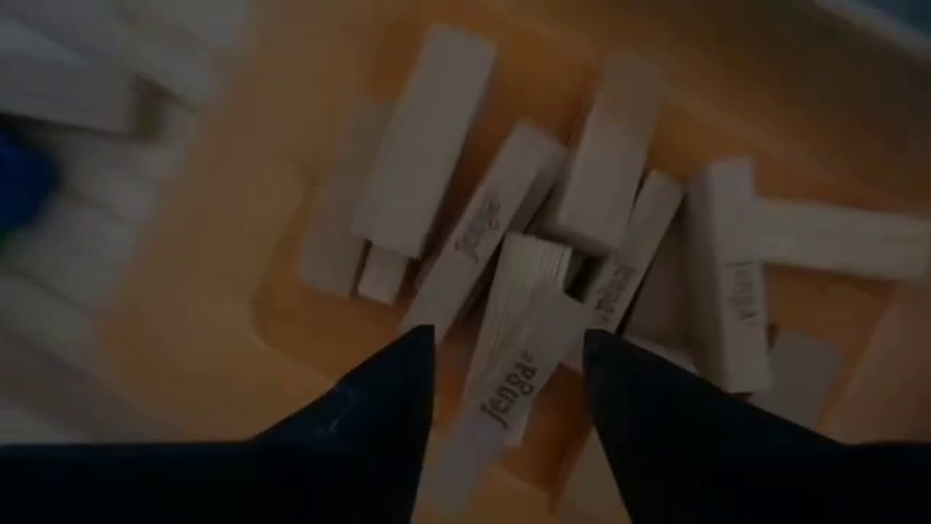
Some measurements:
- If the picture were reflected across its vertical centre line, is the wooden block at (444,93) then to the right or left of the small blue square plastic brick at (26,166)?
A) right
B) left
- B
- In a Ken Burns effect going from the wooden block at (444,93) to the small blue square plastic brick at (26,166), does the view drift right or left?
A) right
B) left
- B
